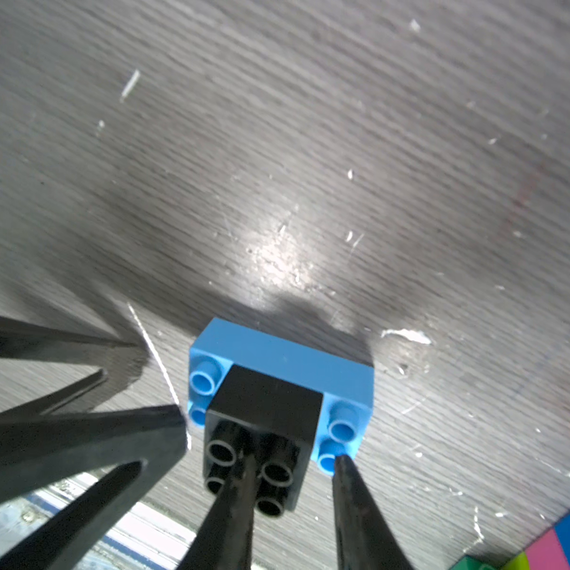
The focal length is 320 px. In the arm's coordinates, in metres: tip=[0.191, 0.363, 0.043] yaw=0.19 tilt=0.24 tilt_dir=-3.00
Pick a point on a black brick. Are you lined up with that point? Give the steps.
Black brick: pixel (266, 409)
Going straight down, the gripper lands at: (303, 469)
Gap right in the image ≈ -0.011 m
Gap up in the image ≈ 0.017 m
Image right, in the arm's axes = (cos(yaw), sin(yaw)) = (cos(0.19), sin(0.19)) = (0.982, 0.189)
Image up, in the arm's axes = (-sin(yaw), cos(yaw)) = (-0.189, 0.982)
Move = gap right * image right + gap up * image up = -0.011 * (0.982, 0.189) + 0.017 * (-0.189, 0.982) = (-0.014, 0.015) m
New position = tip + move = (0.191, 0.363) + (-0.014, 0.015) = (0.177, 0.378) m
Distance to move = sqrt((-0.014)^2 + 0.015^2) = 0.021 m
Lined up (within 0.02 m)? 0.021 >= 0.02, so no
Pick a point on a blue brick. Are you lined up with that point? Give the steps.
Blue brick: pixel (281, 362)
Going straight down, the gripper lands at: (303, 469)
Gap right in the image ≈ -0.013 m
Gap up in the image ≈ 0.019 m
Image right, in the arm's axes = (cos(yaw), sin(yaw)) = (cos(0.19), sin(0.19)) = (0.982, 0.189)
Image up, in the arm's axes = (-sin(yaw), cos(yaw)) = (-0.189, 0.982)
Move = gap right * image right + gap up * image up = -0.013 * (0.982, 0.189) + 0.019 * (-0.189, 0.982) = (-0.016, 0.016) m
New position = tip + move = (0.191, 0.363) + (-0.016, 0.016) = (0.175, 0.379) m
Distance to move = sqrt((-0.016)^2 + 0.016^2) = 0.023 m
Lined up (within 0.02 m)? 0.023 >= 0.02, so no
